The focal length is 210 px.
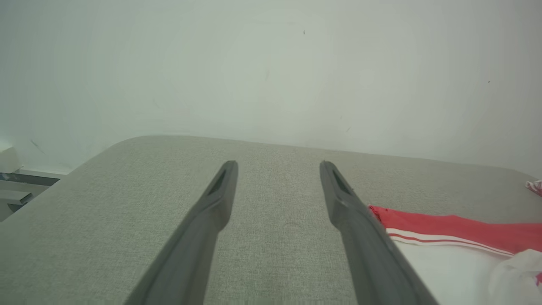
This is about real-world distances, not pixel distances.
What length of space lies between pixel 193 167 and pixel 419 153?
0.70 m

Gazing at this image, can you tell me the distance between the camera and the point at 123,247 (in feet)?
0.69

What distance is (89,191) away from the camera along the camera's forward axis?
0.28 metres

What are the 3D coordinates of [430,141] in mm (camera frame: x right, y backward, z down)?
(516, -652, -65)

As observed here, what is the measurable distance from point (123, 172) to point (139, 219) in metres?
0.13

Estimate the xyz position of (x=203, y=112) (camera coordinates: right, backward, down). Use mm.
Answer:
(-204, -608, -145)

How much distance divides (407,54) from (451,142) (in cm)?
33.7

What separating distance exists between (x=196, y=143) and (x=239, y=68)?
0.823 ft

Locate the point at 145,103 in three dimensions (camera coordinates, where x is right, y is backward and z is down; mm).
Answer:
(-372, -594, -170)

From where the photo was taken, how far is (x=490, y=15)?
48.3 cm

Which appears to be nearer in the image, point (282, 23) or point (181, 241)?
point (181, 241)

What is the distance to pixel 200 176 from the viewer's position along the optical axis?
0.33 m

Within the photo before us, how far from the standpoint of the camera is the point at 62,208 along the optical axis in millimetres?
252

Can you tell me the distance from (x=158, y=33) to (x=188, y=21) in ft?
0.28

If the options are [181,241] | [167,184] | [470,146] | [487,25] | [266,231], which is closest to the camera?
[181,241]

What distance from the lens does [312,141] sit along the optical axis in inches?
25.76

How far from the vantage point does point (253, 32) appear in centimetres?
51.4

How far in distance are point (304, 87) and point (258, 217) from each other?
43.6 cm

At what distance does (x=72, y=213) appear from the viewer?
24.5 centimetres

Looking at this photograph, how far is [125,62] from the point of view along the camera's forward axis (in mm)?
541

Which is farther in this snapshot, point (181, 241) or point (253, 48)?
point (253, 48)

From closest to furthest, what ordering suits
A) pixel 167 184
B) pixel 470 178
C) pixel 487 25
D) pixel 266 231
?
pixel 266 231 < pixel 167 184 < pixel 470 178 < pixel 487 25

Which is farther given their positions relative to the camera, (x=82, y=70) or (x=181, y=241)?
(x=82, y=70)
